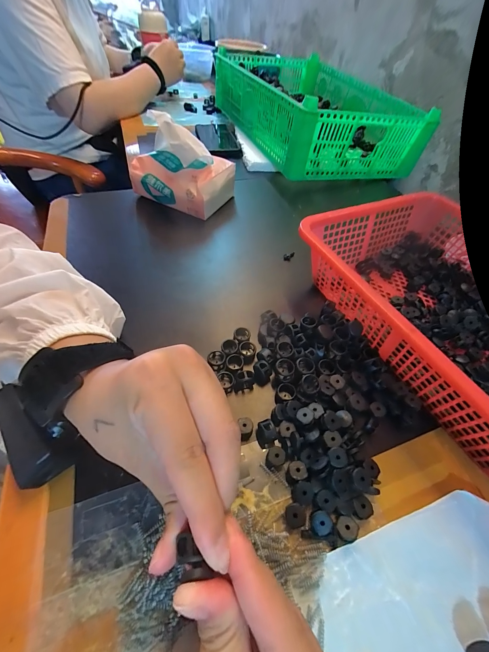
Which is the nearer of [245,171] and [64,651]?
[64,651]

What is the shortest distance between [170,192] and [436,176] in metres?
0.541

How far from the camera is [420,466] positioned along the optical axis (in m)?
0.205

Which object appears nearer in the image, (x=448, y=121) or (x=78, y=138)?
(x=448, y=121)

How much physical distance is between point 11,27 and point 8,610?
0.841m

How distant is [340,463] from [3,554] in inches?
8.63

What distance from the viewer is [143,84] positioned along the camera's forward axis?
0.611 m

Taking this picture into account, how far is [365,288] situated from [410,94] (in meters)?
0.641

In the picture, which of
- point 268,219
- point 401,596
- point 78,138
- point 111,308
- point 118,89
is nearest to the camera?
point 401,596

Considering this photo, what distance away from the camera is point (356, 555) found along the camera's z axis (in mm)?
165

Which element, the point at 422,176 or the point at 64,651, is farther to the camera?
the point at 422,176

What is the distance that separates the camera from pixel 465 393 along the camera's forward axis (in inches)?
7.04

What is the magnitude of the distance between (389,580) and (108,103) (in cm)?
90.0

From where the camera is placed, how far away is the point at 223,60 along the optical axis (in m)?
0.608

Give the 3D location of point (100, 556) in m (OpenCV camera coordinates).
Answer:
(-0.089, 0.143, 0.160)

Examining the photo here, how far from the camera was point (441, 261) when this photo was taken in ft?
1.105

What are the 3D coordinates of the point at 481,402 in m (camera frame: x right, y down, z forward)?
(0.157, 0.051, 0.171)

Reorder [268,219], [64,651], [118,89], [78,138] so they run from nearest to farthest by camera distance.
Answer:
[64,651], [268,219], [118,89], [78,138]

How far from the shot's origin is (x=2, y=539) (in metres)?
0.160

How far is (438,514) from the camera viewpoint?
0.594 ft

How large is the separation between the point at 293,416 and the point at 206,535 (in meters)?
0.115

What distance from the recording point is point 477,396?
17.3 centimetres

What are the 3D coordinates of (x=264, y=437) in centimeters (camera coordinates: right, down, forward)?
(1.5, 8.7, 20.2)
